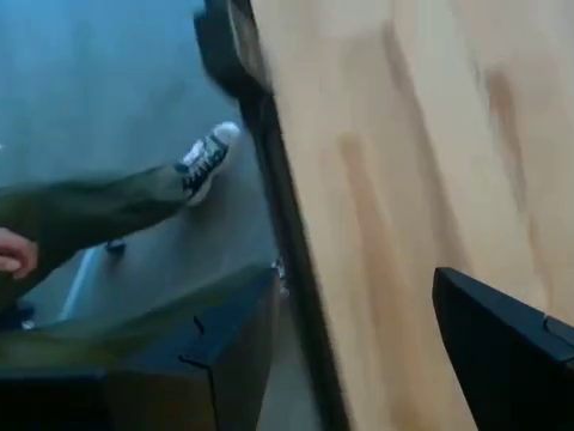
depth to pixel 220,308 (centimeters): 8.0
the black frame rail at 295,275 range from camera (centimeters): 25.8
pixel 310,211 or pixel 99,61 farther away: pixel 99,61
depth reading for pixel 273,289 (centimeters): 9.4
